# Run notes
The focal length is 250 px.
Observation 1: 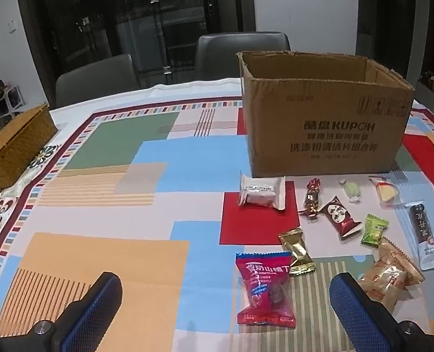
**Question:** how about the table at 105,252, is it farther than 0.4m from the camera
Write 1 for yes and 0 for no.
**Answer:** 0

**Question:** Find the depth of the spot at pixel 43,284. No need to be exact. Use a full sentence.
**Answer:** The spot at pixel 43,284 sits 0.25m from the camera.

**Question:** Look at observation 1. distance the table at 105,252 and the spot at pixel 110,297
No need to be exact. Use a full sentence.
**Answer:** The spot at pixel 110,297 lies at a distance from the table at 105,252 of about 0.22m.

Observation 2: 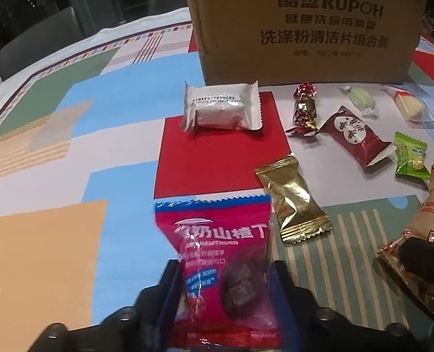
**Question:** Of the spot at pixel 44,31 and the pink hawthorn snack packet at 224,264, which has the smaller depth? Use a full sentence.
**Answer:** Between the pink hawthorn snack packet at 224,264 and the spot at pixel 44,31, the nearer to the camera turns out to be the pink hawthorn snack packet at 224,264.

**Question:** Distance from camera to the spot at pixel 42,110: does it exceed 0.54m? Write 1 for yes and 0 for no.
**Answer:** 0

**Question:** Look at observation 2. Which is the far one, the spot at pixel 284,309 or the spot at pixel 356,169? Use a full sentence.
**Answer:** Between the spot at pixel 284,309 and the spot at pixel 356,169, the greater distance from the camera belongs to the spot at pixel 356,169.

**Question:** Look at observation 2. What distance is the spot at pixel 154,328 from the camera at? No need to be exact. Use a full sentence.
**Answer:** The z-distance from the camera to the spot at pixel 154,328 is 0.07m.

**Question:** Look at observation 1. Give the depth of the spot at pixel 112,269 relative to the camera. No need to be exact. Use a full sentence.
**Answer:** In camera coordinates, the spot at pixel 112,269 has a depth of 0.27m.

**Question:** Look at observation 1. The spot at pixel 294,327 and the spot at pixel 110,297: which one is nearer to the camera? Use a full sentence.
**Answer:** Of the two, the spot at pixel 294,327 and the spot at pixel 110,297, the one nearest the camera is the spot at pixel 110,297.

